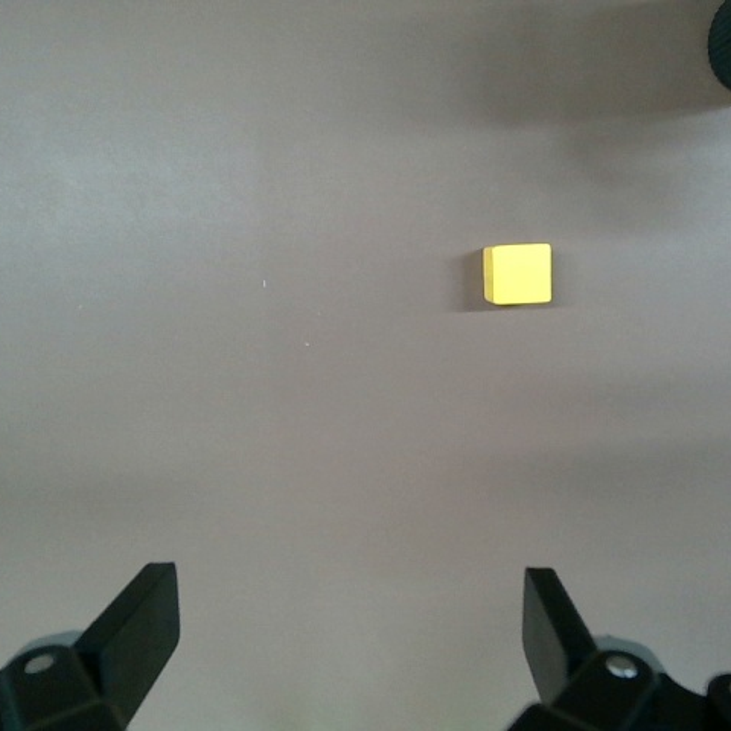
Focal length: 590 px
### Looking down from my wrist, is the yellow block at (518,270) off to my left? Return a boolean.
False

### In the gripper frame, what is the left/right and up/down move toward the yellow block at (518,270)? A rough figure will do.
Right 12 cm, up 10 cm.

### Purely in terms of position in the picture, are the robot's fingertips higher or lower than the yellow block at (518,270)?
Lower.

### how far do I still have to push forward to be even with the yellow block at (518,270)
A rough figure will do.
Around 35 cm.

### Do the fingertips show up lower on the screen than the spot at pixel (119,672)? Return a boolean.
False.

